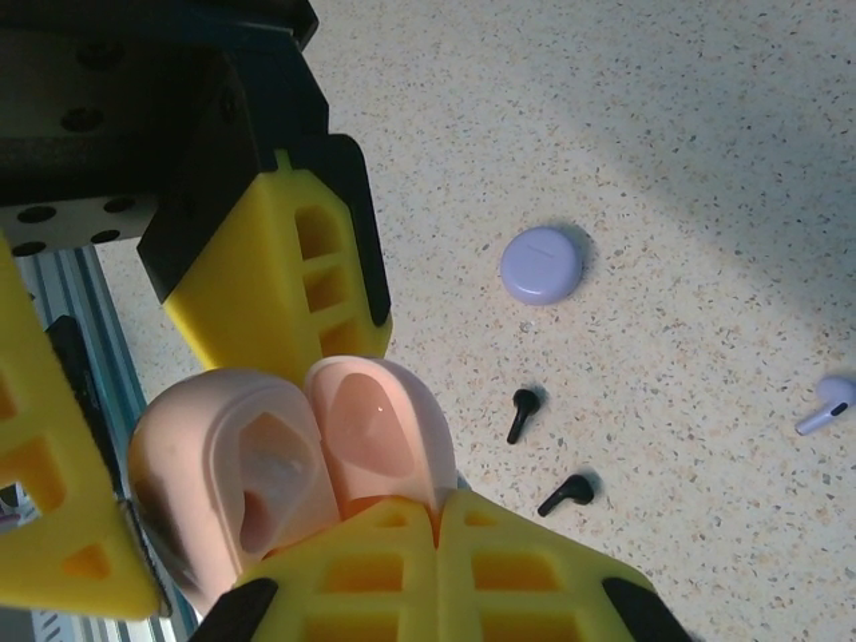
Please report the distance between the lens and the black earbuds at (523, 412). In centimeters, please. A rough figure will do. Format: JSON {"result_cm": 30}
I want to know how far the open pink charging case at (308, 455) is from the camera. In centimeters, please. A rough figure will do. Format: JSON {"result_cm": 8}
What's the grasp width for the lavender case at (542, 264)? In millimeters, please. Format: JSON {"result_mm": 49}
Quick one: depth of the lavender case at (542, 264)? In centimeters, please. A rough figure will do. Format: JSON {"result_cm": 31}
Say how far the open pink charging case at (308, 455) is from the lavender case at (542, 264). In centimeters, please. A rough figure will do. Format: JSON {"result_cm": 25}
